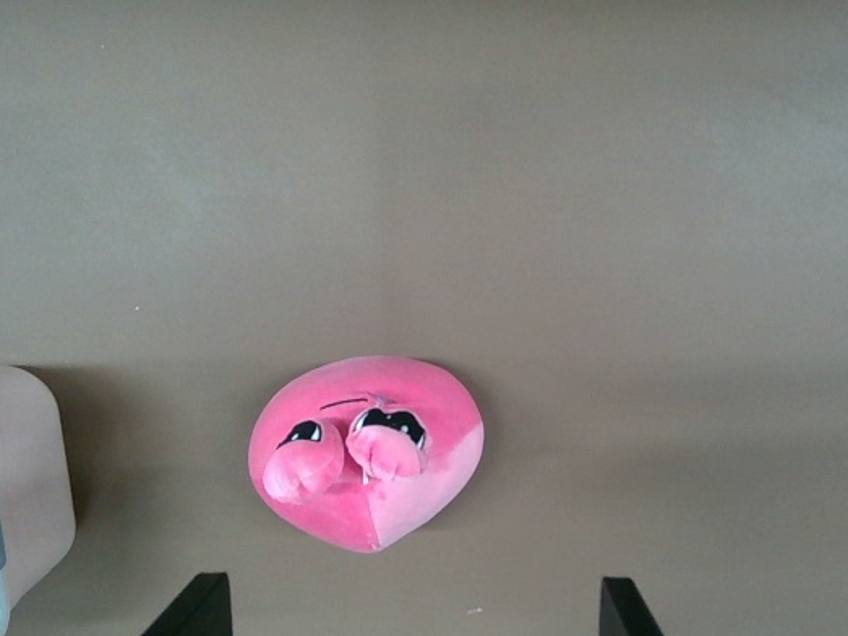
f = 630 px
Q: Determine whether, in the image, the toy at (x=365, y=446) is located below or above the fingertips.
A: Above.
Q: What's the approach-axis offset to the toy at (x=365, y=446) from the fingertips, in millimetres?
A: Roughly 233 mm.
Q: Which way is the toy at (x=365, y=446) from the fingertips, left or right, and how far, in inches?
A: 1.9 in to the left.
